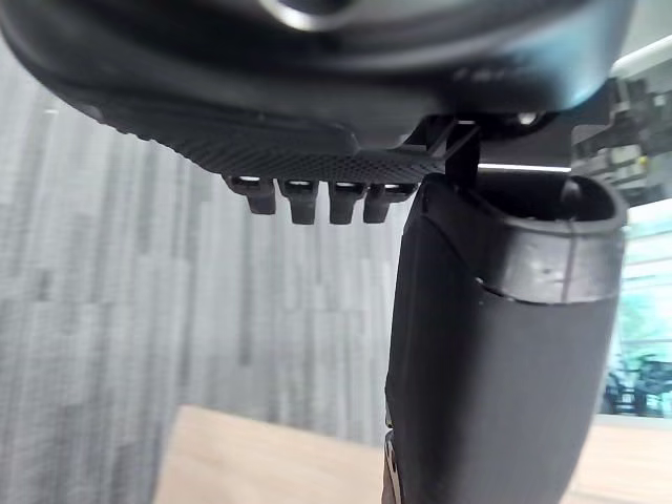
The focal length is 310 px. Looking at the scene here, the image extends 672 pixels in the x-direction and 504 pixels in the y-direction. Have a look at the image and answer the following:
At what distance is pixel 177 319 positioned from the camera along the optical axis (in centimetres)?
62.2

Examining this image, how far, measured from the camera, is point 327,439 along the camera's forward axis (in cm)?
31.8

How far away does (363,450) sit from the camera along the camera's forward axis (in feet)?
0.93

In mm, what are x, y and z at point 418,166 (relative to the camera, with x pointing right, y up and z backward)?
(19, 27, -82)

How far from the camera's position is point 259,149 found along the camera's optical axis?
0.231 feet

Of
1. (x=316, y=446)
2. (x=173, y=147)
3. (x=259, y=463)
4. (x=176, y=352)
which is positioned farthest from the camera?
(x=176, y=352)

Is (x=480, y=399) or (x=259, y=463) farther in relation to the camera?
(x=259, y=463)

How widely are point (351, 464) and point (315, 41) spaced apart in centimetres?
32.3

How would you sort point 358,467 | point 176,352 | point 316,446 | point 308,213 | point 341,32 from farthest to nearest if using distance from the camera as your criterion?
point 176,352 → point 316,446 → point 358,467 → point 308,213 → point 341,32

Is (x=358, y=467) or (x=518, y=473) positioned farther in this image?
(x=358, y=467)

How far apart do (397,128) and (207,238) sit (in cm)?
71.6

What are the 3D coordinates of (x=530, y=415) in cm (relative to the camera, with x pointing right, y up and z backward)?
(2.9, -2.3, -4.9)

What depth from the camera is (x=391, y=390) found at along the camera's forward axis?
7.4 cm

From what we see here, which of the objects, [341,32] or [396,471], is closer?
[341,32]

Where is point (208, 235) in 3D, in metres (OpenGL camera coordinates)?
(-0.310, 0.072, -0.698)

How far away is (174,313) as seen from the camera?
2.036 ft

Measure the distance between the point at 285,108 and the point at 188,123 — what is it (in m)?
0.02

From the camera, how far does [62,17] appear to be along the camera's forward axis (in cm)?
3.8

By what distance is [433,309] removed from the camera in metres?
0.06

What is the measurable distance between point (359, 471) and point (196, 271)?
54.0 centimetres

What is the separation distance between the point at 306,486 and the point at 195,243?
0.54 meters

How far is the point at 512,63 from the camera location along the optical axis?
4.2cm

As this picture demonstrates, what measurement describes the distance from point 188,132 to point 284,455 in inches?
14.88
